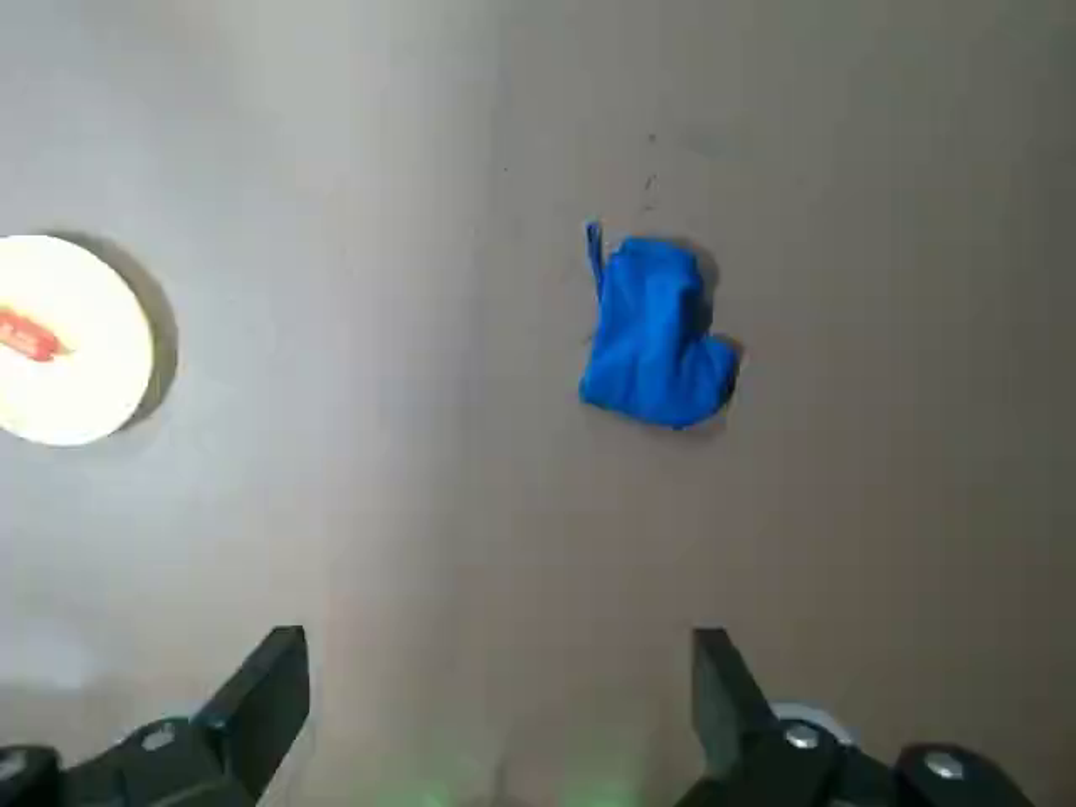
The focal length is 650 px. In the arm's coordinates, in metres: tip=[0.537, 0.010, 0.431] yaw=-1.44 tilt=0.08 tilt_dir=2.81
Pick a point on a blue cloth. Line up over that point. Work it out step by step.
Blue cloth: pixel (659, 370)
Spot straight below the gripper: (549, 377)
Gap right in the image ≈ 0.094 m
Gap up in the image ≈ 0.009 m
Image right, in the arm's axes = (cos(yaw), sin(yaw)) = (cos(-1.44), sin(-1.44)) = (0.130, -0.991)
Image up, in the arm's axes = (-sin(yaw), cos(yaw)) = (0.991, 0.130)
Move = gap right × image right + gap up × image up = 0.094 × (0.130, -0.991) + 0.009 × (0.991, 0.130) = (0.021, -0.092) m
Target = tip + move = (0.537, 0.010) + (0.021, -0.092) = (0.558, -0.082) m
Length of the move = √(0.021² + (-0.092)²) = 0.094 m
Lined up before moving (within 0.02 m)? 0.094 ≥ 0.02, so no
